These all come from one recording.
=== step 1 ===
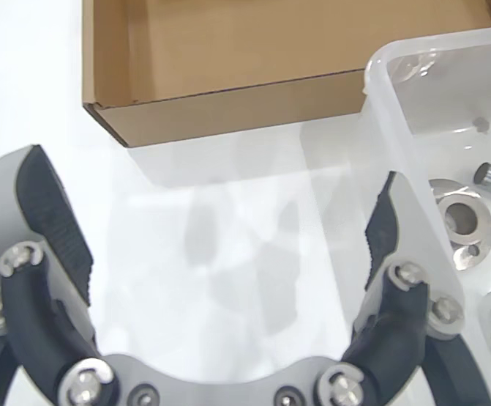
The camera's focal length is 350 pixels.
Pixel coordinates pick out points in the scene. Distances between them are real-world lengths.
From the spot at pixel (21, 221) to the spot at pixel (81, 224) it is 16.4 centimetres.
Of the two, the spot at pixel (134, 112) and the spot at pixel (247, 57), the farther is the spot at pixel (247, 57).
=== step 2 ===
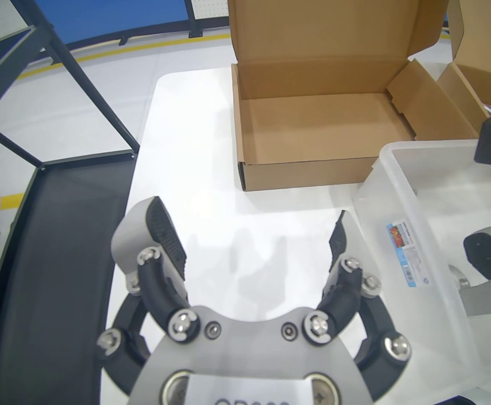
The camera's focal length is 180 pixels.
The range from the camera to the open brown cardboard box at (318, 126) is 31.8 centimetres.
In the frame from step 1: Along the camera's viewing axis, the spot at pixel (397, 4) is 27.3 centimetres out.
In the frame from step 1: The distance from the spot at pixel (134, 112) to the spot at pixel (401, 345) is 17.3 centimetres.
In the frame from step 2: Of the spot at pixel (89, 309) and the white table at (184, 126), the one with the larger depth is the spot at pixel (89, 309).
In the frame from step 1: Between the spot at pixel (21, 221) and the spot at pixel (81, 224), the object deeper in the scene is the spot at pixel (81, 224).
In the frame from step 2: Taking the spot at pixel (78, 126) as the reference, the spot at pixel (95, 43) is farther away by 54.3 centimetres.
